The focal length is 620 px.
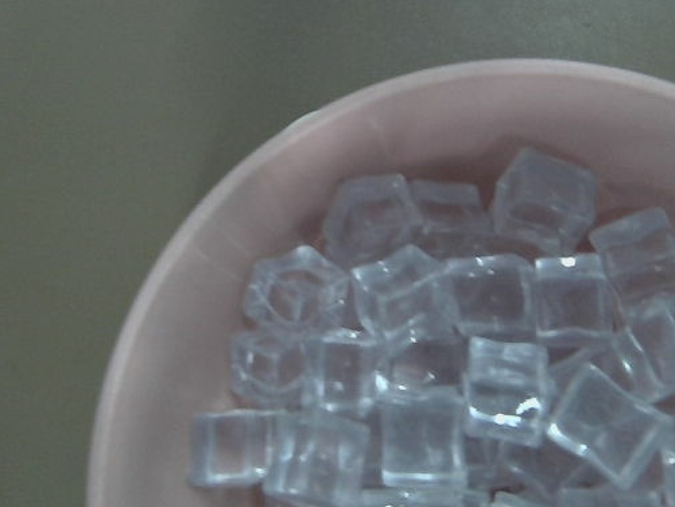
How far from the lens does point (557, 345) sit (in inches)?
7.12

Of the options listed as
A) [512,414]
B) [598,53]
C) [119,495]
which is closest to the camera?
[119,495]

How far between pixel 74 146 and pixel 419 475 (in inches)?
7.65

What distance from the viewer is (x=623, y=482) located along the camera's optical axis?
6.56 inches

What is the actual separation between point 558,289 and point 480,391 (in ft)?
0.125

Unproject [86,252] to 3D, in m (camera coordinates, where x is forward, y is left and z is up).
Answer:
(0.261, 0.104, 0.000)

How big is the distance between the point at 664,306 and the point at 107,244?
8.15 inches

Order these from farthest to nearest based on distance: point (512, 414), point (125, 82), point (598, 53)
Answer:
point (125, 82) → point (598, 53) → point (512, 414)

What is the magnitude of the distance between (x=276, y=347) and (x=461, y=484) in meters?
0.065

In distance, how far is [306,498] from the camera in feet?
0.579

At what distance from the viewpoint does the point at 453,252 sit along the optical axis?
0.620ft

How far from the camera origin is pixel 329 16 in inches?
10.14

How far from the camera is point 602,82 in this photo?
141 millimetres

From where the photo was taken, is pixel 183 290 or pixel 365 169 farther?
pixel 365 169

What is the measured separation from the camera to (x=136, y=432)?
0.157 m

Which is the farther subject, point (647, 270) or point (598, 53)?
point (598, 53)

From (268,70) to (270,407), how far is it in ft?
0.464

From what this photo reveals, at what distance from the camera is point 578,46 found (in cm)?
24.5

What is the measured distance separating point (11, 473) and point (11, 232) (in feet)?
0.320

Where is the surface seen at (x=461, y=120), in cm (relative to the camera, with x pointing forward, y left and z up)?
(16.7, -3.4, 3.6)

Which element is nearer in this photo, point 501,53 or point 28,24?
point 501,53

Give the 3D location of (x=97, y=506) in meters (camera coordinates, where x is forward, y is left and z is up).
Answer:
(0.145, 0.054, -0.057)

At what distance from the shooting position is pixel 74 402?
257 mm
